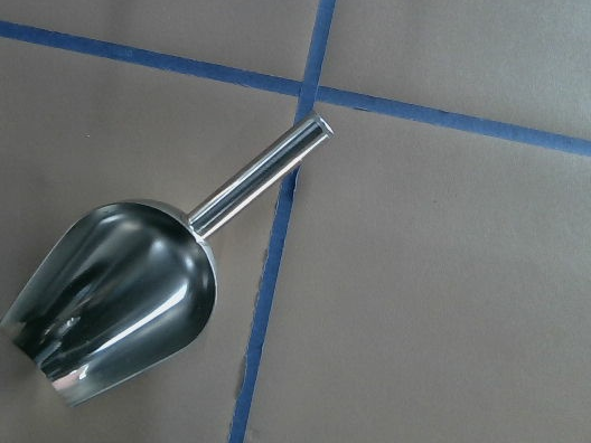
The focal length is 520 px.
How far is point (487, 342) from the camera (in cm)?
34.3
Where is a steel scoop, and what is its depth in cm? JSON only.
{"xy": [119, 297], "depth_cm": 30.7}
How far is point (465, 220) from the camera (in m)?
0.34
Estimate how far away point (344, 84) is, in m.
0.34
